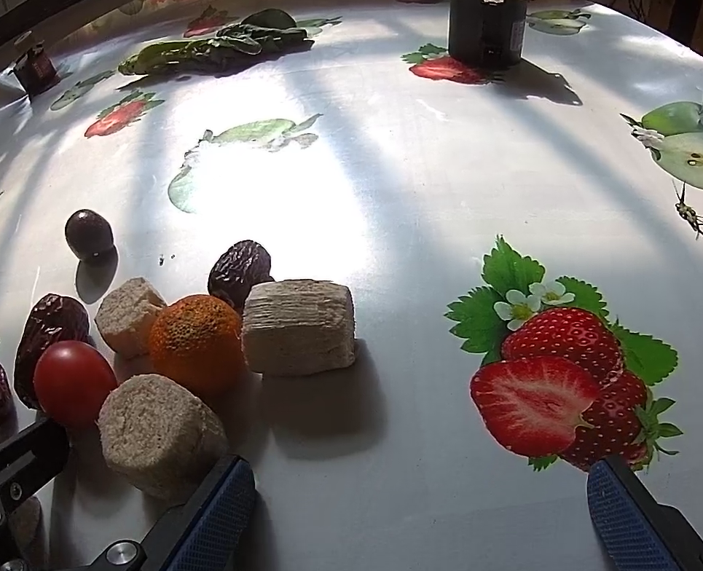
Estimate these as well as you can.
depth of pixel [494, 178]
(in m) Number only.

0.194

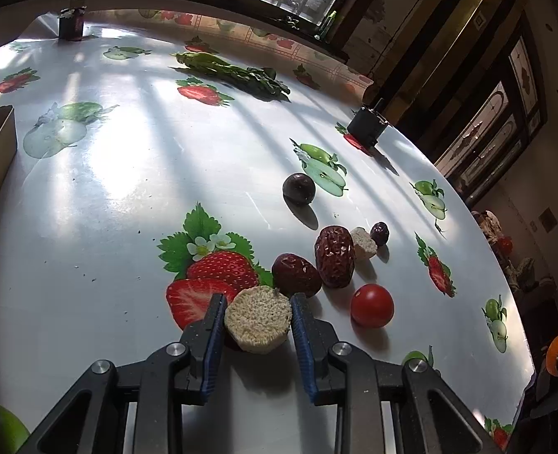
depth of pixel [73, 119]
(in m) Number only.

0.154

